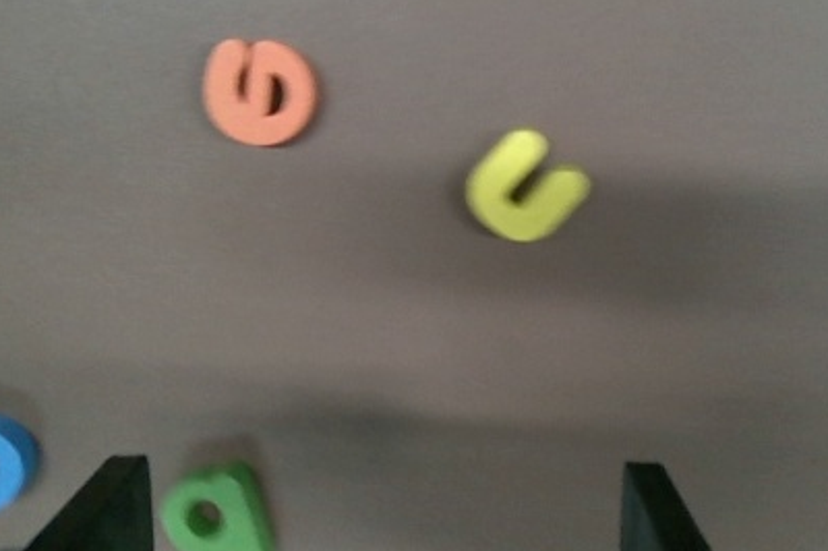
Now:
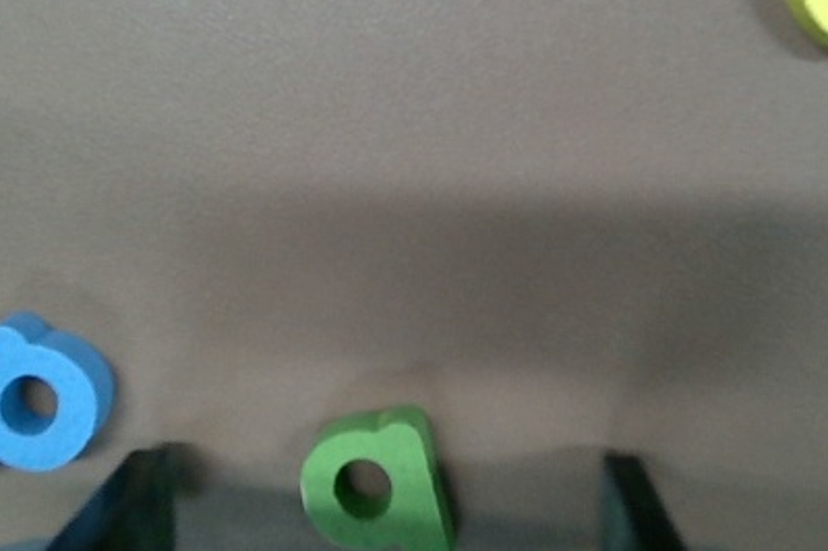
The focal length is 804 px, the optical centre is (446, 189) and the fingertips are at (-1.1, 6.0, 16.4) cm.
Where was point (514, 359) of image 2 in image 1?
[306, 430]
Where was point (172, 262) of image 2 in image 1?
[72, 370]
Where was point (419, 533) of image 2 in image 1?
[243, 547]
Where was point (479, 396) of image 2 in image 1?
[285, 454]
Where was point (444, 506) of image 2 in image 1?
[262, 528]
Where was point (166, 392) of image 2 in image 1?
[72, 456]
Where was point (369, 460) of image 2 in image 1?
[207, 501]
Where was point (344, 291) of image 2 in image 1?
[188, 388]
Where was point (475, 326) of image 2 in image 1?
[278, 409]
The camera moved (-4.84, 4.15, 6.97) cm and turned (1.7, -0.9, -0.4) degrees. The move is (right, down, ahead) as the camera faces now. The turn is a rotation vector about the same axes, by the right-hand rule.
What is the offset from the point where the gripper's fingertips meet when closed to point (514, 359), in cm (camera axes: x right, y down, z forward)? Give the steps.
In image 1: (306, 430)
Lens distortion: small
Without the rotation = (306, 430) rotated by (-1.7, 0.9, 0.4) degrees = (316, 455)
Parallax in x = 316 − 514 = -198 px
Pixels from centre = 316 − 446 = -130 px
Depth = (focal length × move right − pixels from centre × move ahead) ÷ parallax = (804 × (-4.84) − (-130) × 6.97) ÷ (-198) = (-3891.36 − (-906.1)) ÷ (-198) = -2985.26 ÷ (-198) = 15.1 cm
Right of the camera = (x − centre x) × depth ÷ focal length = (514 − 446) × 15.1 ÷ 804 = 1.3 cm
Down from the camera = (y − centre y) × depth ÷ focal length = (359 − 189) × 15.1 ÷ 804 = 3.2 cm
Offset = (right, down, depth) − fingertips = (1.3, 3.2, 15.1) − (-1.1, 6.0, 16.4) = (2.4, -2.8, -1.3) cm
Between the fingers? no
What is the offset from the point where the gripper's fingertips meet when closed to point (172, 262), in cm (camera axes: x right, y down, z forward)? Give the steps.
In image 1: (72, 370)
Lens distortion: small
Without the rotation = (72, 370) rotated by (-1.7, 0.9, 0.4) degrees = (83, 391)
Parallax in y = 391 − 262 = 129 px
Pixels from centre = 391 − 189 = 202 px
Depth = (focal length × move down − pixels from centre × move ahead) ÷ parallax = (804 × 4.15 − 202 × 6.97) ÷ 129 = (3336.6 − 1407.94) ÷ 129 = 1928.66 ÷ 129 = 15.0 cm
Right of the camera = (x − centre x) × depth ÷ focal length = (172 − 446) × 15.0 ÷ 804 = -5.1 cm
Down from the camera = (y − centre y) × depth ÷ focal length = (262 − 189) × 15.0 ÷ 804 = 1.4 cm
Offset = (right, down, depth) − fingertips = (-5.1, 1.4, 15.0) − (-1.1, 6.0, 16.4) = (-4.0, -4.6, -1.4) cm
Between the fingers? no
